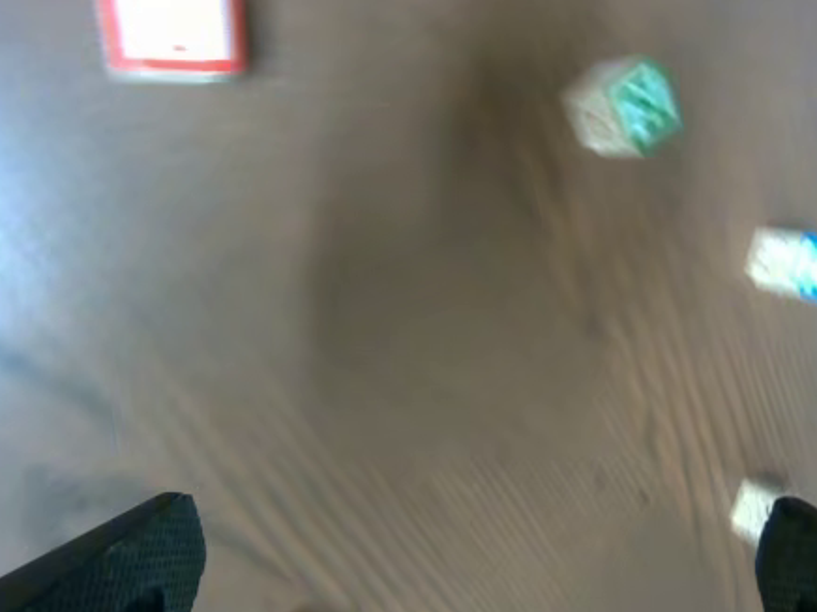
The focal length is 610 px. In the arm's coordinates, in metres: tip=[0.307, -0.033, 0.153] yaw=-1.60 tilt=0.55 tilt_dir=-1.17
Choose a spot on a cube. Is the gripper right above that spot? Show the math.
Cube: at (623, 107)
Spot straight below the gripper: (264, 313)
Error right in the picture ~ 0.144 m
Error up in the picture ~ 0.081 m
Picture right, in the arm's axes = (cos(yaw), sin(yaw)) = (cos(-1.60), sin(-1.60)) = (-0.029, -1.000)
Picture up, in the arm's axes = (-sin(yaw), cos(yaw)) = (1.000, -0.029)
Move = error right * picture right + error up * picture up = 0.144 * (-0.029, -1.000) + 0.081 * (1.000, -0.029) = (0.077, -0.146) m
New position = tip + move = (0.307, -0.033) + (0.077, -0.146) = (0.384, -0.179) m
Distance to move = sqrt(0.077**2 + (-0.146)**2) = 0.165 m
Lined up (within 0.02 m)? 0.165 >= 0.02, so no
